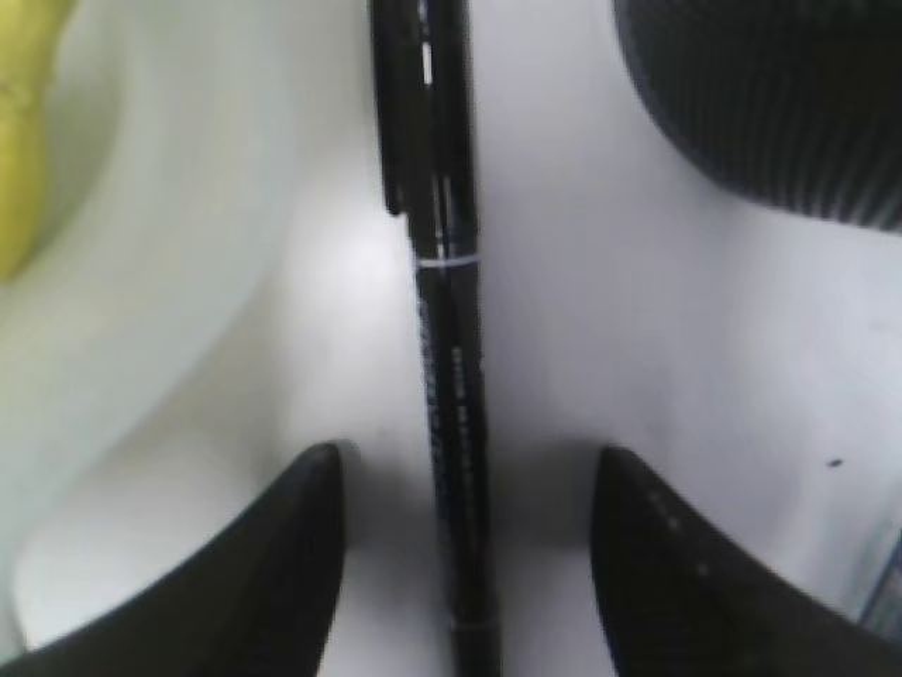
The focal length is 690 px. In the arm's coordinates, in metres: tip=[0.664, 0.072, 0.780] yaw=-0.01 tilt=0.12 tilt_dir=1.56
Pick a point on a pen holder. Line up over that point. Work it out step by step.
Pen holder: pixel (775, 100)
Going straight down, the gripper lands at: (467, 516)
Error right in the image ≈ 0.033 m
Error up in the image ≈ 0.067 m
Image right, in the arm's axes = (cos(yaw), sin(yaw)) = (cos(-0.01), sin(-0.01)) = (1.000, -0.010)
Image up, in the arm's axes = (-sin(yaw), cos(yaw)) = (0.010, 1.000)
Move = error right · image right + error up · image up = 0.033 · (1.000, -0.010) + 0.067 · (0.010, 1.000) = (0.034, 0.067) m
New position = tip + move = (0.664, 0.072) + (0.034, 0.067) = (0.698, 0.139) m
Distance to move = √(0.034² + 0.067²) = 0.075 m
Already lined up (within 0.02 m)? 0.075 ≥ 0.02, so no
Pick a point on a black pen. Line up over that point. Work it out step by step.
Black pen: pixel (447, 353)
Going straight down, the gripper lands at: (467, 516)
Error right in the image ≈ -0.003 m
Error up in the image ≈ 0.030 m
Image right, in the arm's axes = (cos(yaw), sin(yaw)) = (cos(-0.01), sin(-0.01)) = (1.000, -0.010)
Image up, in the arm's axes = (-sin(yaw), cos(yaw)) = (0.010, 1.000)
Move = error right · image right + error up · image up = -0.003 · (1.000, -0.010) + 0.030 · (0.010, 1.000) = (-0.003, 0.030) m
New position = tip + move = (0.664, 0.072) + (-0.003, 0.030) = (0.661, 0.102) m
Distance to move = √((-0.003)² + 0.030²) = 0.030 m
Already lined up (within 0.02 m)? 0.030 ≥ 0.02, so no
